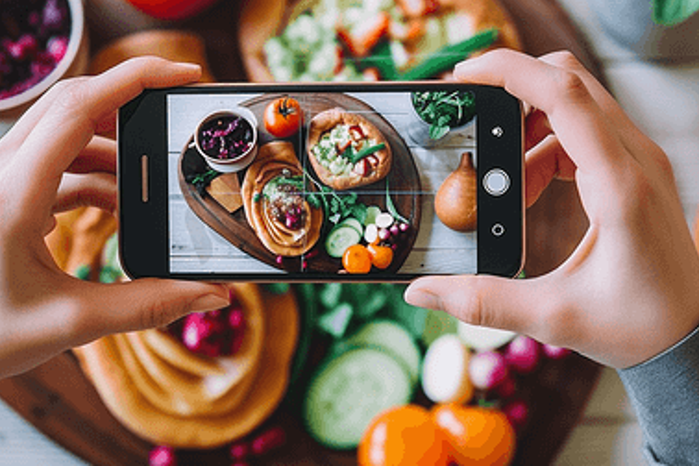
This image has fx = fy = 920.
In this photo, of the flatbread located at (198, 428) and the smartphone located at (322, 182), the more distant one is the flatbread.
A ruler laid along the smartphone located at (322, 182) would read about 16 cm.
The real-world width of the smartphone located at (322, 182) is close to 8 cm.
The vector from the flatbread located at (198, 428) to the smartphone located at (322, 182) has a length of 16 cm.
